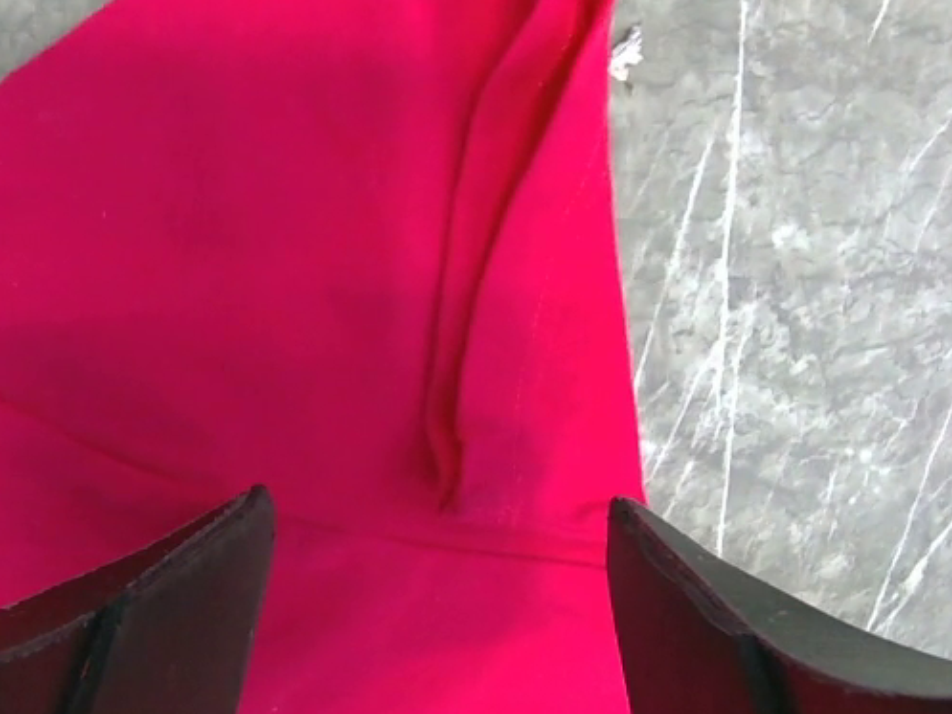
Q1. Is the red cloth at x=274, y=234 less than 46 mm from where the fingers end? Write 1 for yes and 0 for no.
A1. 0

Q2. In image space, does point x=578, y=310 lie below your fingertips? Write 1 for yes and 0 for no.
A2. 0

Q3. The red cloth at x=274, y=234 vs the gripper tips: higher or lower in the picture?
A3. higher

